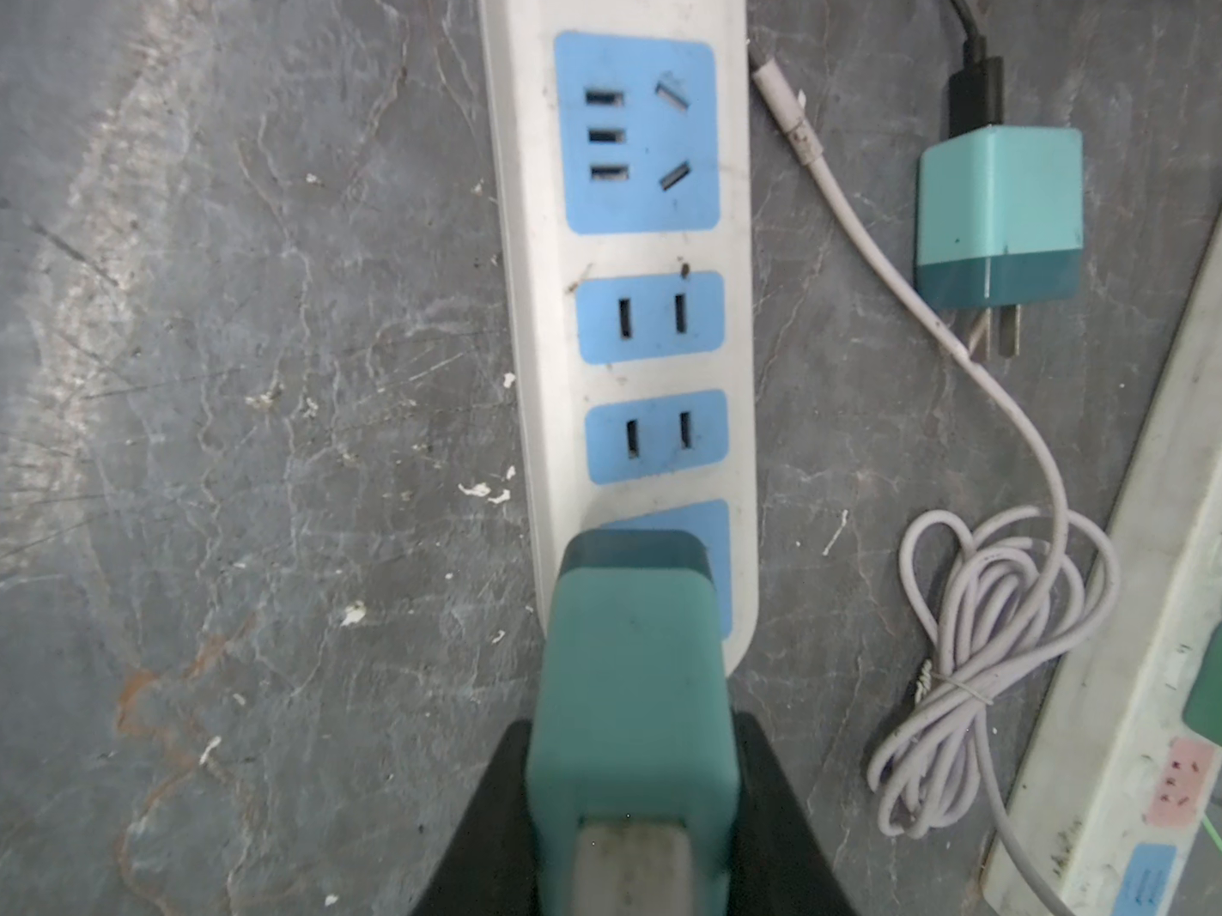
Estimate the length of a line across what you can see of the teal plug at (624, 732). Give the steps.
Real size ≈ 2.6 cm
Opposite edges: (531, 732), (734, 732)
Size in the image = 734 - 531 = 203 px
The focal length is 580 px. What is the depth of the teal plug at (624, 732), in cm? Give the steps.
Distance = focal length · real size / size in the image = 580 · 2.6 / 203 = 7.4 cm
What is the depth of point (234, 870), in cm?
13.5
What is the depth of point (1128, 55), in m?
0.201
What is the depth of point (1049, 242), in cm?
16.2
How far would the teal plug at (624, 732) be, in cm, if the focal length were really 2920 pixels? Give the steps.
Distance = focal length · real size / size in the image = 2920 · 2.6 / 203 = 37.4 cm
